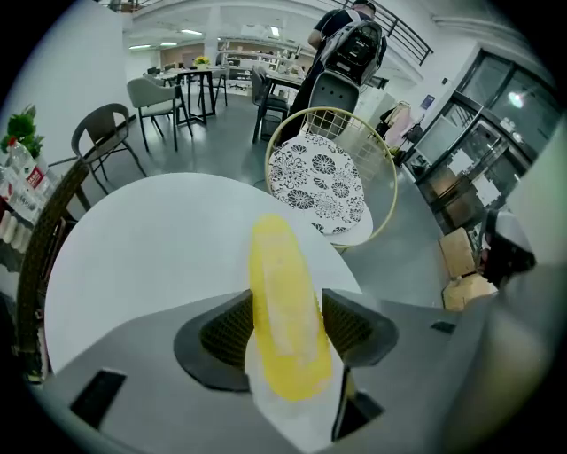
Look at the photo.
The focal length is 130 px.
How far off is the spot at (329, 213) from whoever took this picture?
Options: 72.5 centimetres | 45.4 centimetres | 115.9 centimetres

45.4 centimetres

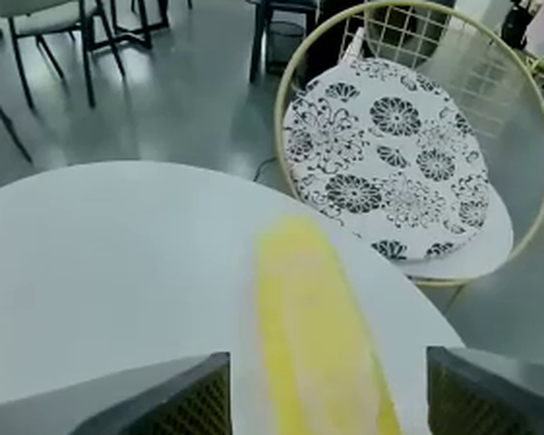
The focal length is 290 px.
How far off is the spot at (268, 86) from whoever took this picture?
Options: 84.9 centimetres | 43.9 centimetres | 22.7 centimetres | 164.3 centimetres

164.3 centimetres

